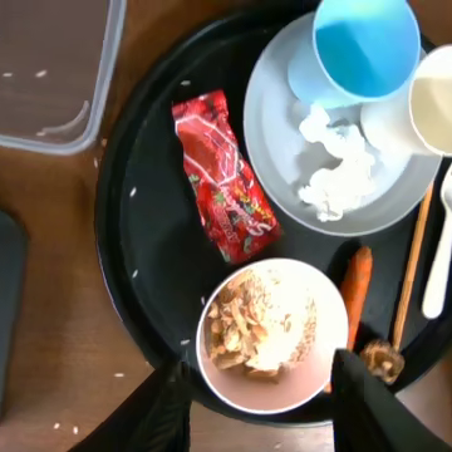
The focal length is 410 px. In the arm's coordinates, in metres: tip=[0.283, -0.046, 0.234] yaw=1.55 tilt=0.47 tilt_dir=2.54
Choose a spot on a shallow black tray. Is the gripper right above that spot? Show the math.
Shallow black tray: pixel (165, 268)
Going straight down, the gripper lands at: (181, 249)
Error right in the picture ≈ -0.013 m
Error up in the picture ≈ -0.015 m
Picture right, in the arm's axes = (cos(yaw), sin(yaw)) = (cos(1.55), sin(1.55)) = (0.021, 1.000)
Picture up, in the arm's axes = (-sin(yaw), cos(yaw)) = (-1.000, 0.021)
Move = error right × picture right + error up × picture up = -0.013 × (0.021, 1.000) + (-0.015) × (-1.000, 0.021) = (0.015, -0.013) m
Goal = tip + move = (0.283, -0.046) + (0.015, -0.013) = (0.298, -0.059) m
Length of the move = √(0.015² + (-0.013)²) = 0.01985 m
Lined up (within 0.02 m)? 0.01985 < 0.02, so yes
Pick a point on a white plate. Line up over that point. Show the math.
White plate: pixel (286, 158)
Going straight down, the gripper lands at: (181, 249)
Error right in the picture ≈ 0.086 m
Error up in the picture ≈ 0.075 m
Picture right, in the arm's axes = (cos(yaw), sin(yaw)) = (cos(1.55), sin(1.55)) = (0.021, 1.000)
Picture up, in the arm's axes = (-sin(yaw), cos(yaw)) = (-1.000, 0.021)
Move = error right × picture right + error up × picture up = 0.086 × (0.021, 1.000) + 0.075 × (-1.000, 0.021) = (-0.073, 0.088) m
Goal = tip + move = (0.283, -0.046) + (-0.073, 0.088) = (0.210, 0.042) m
Length of the move = √((-0.073)² + 0.088²) = 0.114 m
Lined up to begin with (within 0.02 m)? 0.114 ≥ 0.02, so no
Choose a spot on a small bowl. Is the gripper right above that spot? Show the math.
Small bowl: pixel (259, 397)
Going straight down, the gripper lands at: (181, 249)
Error right in the picture ≈ 0.056 m
Error up in the picture ≈ -0.113 m
Picture right, in the arm's axes = (cos(yaw), sin(yaw)) = (cos(1.55), sin(1.55)) = (0.021, 1.000)
Picture up, in the arm's axes = (-sin(yaw), cos(yaw)) = (-1.000, 0.021)
Move = error right × picture right + error up × picture up = 0.056 × (0.021, 1.000) + (-0.113) × (-1.000, 0.021) = (0.114, 0.054) m
Goal = tip + move = (0.283, -0.046) + (0.114, 0.054) = (0.397, 0.008) m
Length of the move = √(0.114² + 0.054²) = 0.126 m
Lined up (within 0.02 m)? 0.126 ≥ 0.02, so no
